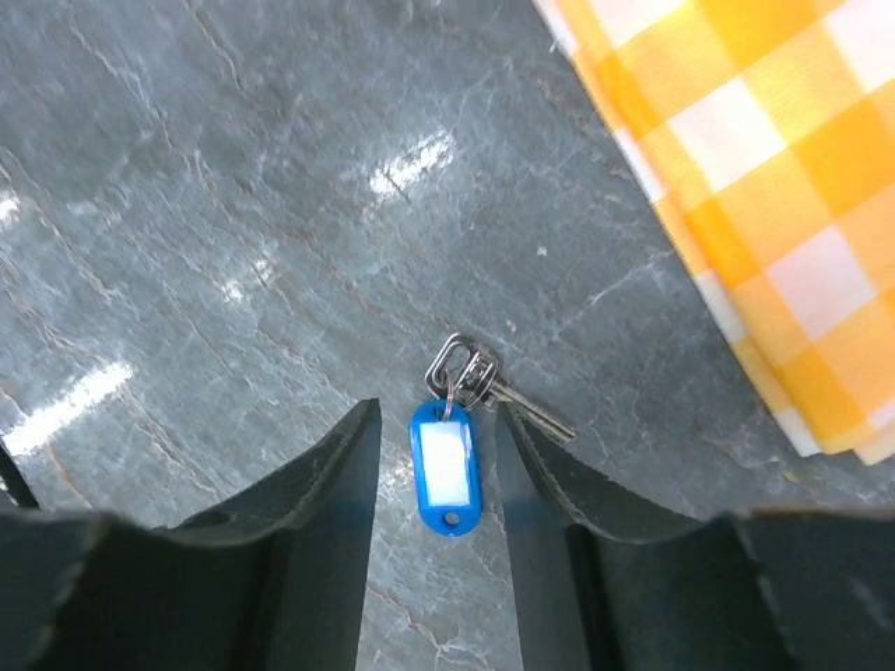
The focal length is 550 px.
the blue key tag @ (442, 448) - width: 21 millimetres
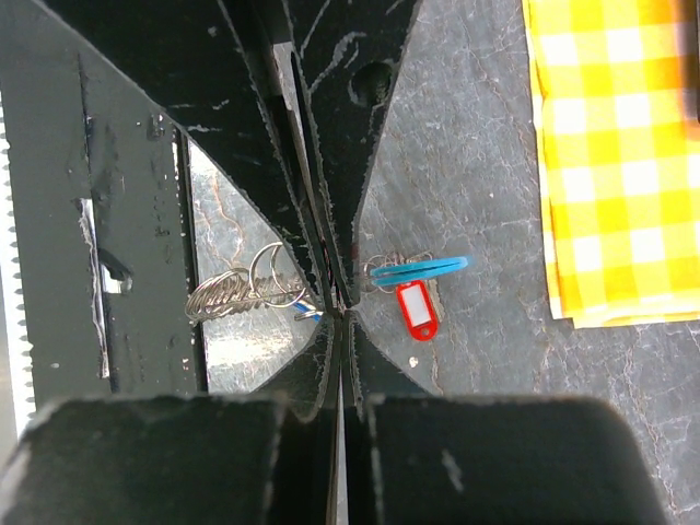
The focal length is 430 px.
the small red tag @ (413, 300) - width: 22 millimetres
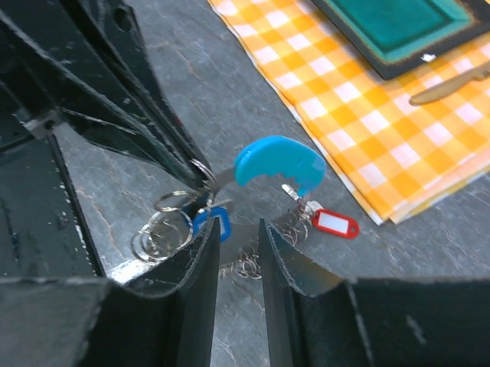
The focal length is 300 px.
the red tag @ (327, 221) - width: 20 millimetres
